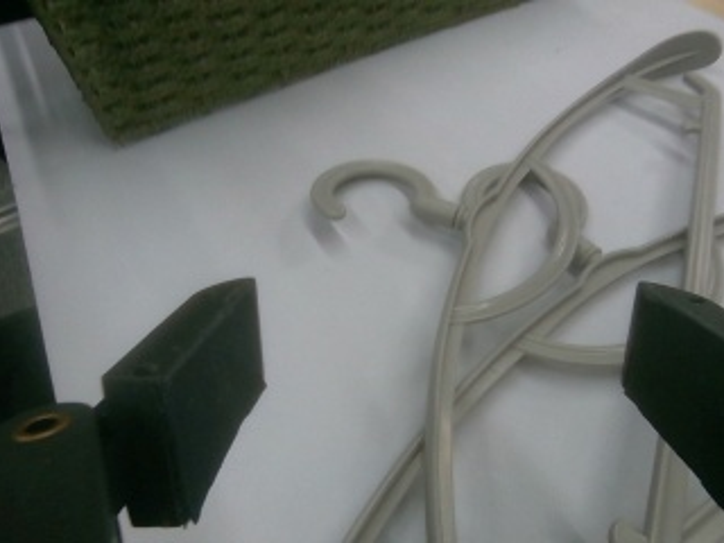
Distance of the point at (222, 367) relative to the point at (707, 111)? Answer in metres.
0.309 m
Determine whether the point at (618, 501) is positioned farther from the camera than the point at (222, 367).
yep
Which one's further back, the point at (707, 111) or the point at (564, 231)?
the point at (707, 111)
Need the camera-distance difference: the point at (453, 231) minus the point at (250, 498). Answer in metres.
0.069 m
